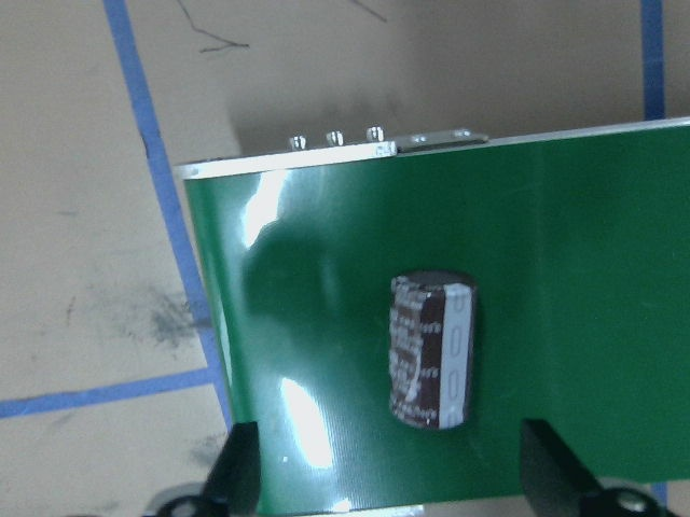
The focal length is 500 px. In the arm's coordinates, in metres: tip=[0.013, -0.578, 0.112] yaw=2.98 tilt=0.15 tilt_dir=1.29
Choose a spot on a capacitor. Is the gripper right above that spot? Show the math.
Capacitor: pixel (431, 350)
Going straight down, the gripper lands at: (380, 374)
Error right in the image ≈ 0.018 m
Error up in the image ≈ 0.017 m
Image right, in the arm's axes = (cos(yaw), sin(yaw)) = (cos(2.98), sin(2.98)) = (-0.987, 0.161)
Image up, in the arm's axes = (-sin(yaw), cos(yaw)) = (-0.161, -0.987)
Move = error right × image right + error up × image up = 0.018 × (-0.987, 0.161) + 0.017 × (-0.161, -0.987) = (-0.021, -0.014) m
New position = tip + move = (0.013, -0.578) + (-0.021, -0.014) = (-0.008, -0.592) m
Length of the move = √((-0.021)² + (-0.014)²) = 0.025 m
Lined up (within 0.02 m)? 0.025 ≥ 0.02, so no
